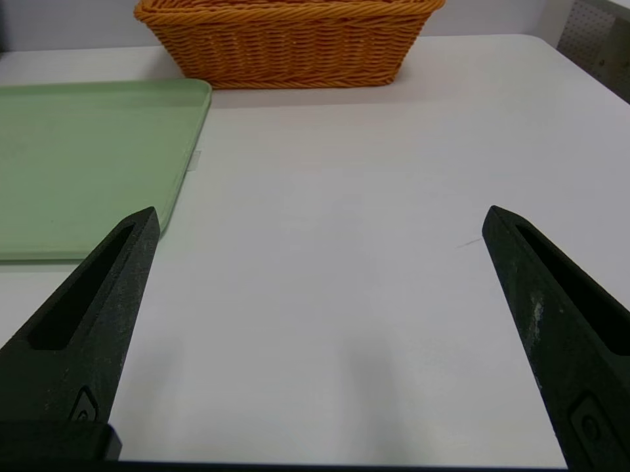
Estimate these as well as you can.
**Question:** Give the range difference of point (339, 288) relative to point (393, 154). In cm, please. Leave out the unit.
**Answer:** -10.9

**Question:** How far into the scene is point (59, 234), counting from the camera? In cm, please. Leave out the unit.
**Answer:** 26.9

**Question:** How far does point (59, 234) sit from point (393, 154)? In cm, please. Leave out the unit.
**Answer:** 25.3

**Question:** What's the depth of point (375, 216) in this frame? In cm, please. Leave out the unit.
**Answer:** 28.7

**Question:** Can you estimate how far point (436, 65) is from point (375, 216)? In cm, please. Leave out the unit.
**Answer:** 29.4

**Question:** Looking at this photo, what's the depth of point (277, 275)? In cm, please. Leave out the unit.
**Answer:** 24.7

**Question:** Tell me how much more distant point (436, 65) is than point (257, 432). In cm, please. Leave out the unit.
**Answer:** 31.9

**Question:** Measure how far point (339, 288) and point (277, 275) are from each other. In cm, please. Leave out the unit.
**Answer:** 3.6

